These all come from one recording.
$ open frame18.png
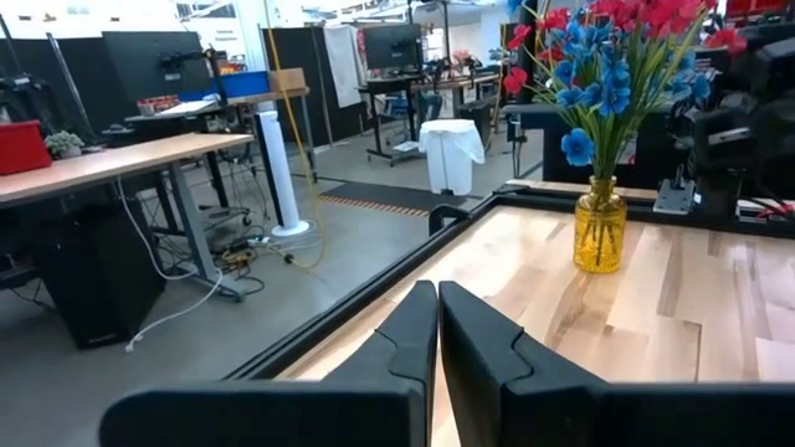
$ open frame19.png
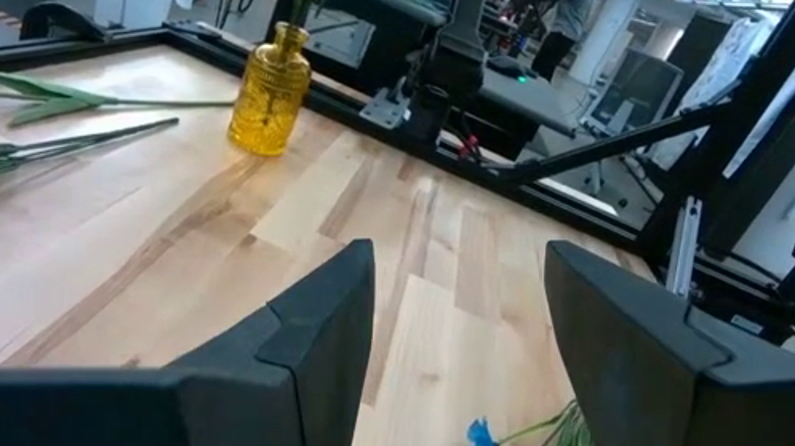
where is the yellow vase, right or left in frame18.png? Right
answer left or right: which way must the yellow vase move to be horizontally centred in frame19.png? Right
